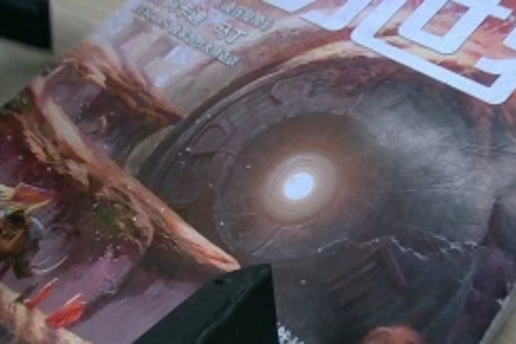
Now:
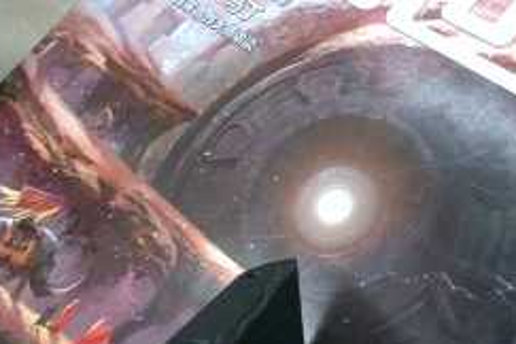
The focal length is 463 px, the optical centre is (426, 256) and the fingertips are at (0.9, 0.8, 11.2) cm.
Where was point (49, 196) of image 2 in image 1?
[41, 191]
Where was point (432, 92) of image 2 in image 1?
[387, 91]
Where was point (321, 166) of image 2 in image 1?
[288, 154]
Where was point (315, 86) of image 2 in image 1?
[287, 90]
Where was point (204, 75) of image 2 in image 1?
[191, 87]
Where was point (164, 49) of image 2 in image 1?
[157, 68]
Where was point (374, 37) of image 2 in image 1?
[340, 51]
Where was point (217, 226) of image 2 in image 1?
[192, 208]
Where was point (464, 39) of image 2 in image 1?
[416, 50]
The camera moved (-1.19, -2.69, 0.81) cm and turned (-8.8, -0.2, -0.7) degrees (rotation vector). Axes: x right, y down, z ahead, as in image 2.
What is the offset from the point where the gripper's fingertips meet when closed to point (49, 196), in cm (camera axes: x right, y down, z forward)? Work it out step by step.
In image 1: (41, 191)
Lens distortion: small
Without the rotation = (41, 191) rotated by (8.8, 0.2, 0.7) degrees = (32, 112)
Shift in y = 112 - 196 = -84 px
Pixels from centre = 112 - 256 = -144 px
Depth = (focal length * move down - pixels from centre * move ahead) / shift = (463 * (-2.69) - (-144) * 0.81) / (-84) = (-1245.47 - (-116.64)) / (-84) = -1128.83 / (-84) = 13.4 cm
Right of the camera = (x - centre x) * depth / focal length = (49 - 426) * 13.4 / 463 = -10.9 cm
Down from the camera = (y - centre y) * depth / focal length = (196 - 256) * 13.4 / 463 = -1.7 cm
From the fingertips = (right, down, depth) - fingertips = (-10.9, -1.7, 13.4) - (0.9, 0.8, 11.2) = (-11.8, -2.5, 2.2) cm
Is that point where the fingertips would close? no
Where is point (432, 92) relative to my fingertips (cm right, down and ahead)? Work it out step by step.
In image 1: (387, 91)
Lens distortion: small
Without the rotation = (387, 91) rotated by (8.8, 0.2, 0.7) degrees = (389, 5)
Shift in y = 5 - 92 = -87 px
Pixels from centre = 5 - 256 = -251 px
Depth = (focal length * move down - pixels from centre * move ahead) / shift = (463 * (-2.69) - (-251) * 0.81) / (-87) = (-1245.47 - (-203.31)) / (-87) = -1042.16 / (-87) = 12.0 cm
Right of the camera = (x - centre x) * depth / focal length = (432 - 426) * 12.0 / 463 = 0.2 cm
Down from the camera = (y - centre y) * depth / focal length = (92 - 256) * 12.0 / 463 = -4.3 cm
From the fingertips = (right, down, depth) - fingertips = (0.2, -4.3, 12.0) - (0.9, 0.8, 11.2) = (-0.7, -5.1, 0.8) cm
Is that point where the fingertips would close? no
